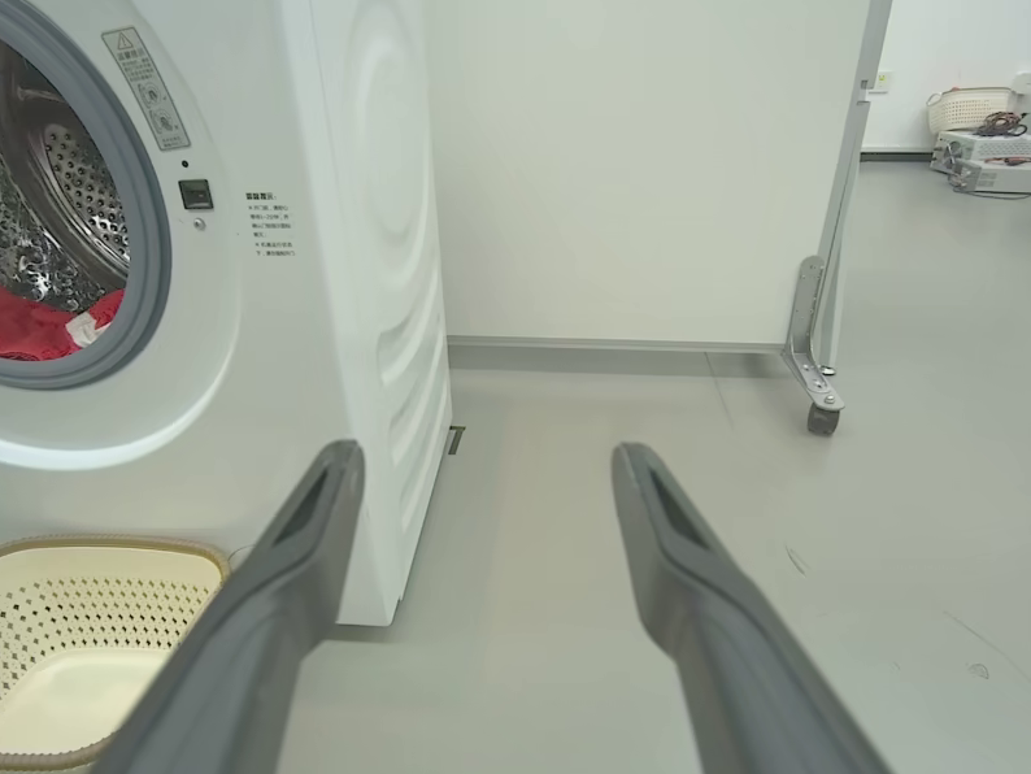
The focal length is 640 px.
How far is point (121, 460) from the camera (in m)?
0.571
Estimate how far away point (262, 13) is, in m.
0.372
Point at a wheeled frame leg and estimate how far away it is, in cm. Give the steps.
Position in the image: (812, 374)
Edge pixels: (799, 273), (819, 434)
Span in pixels = √((819 - 799)² + (434 - 273)²) = 162 px
Real span ≈ 25.6 cm
Depth = focal length × real span / span in pixels = 640 × 25.6 / 162 = 101.1 cm
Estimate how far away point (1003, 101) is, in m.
2.187
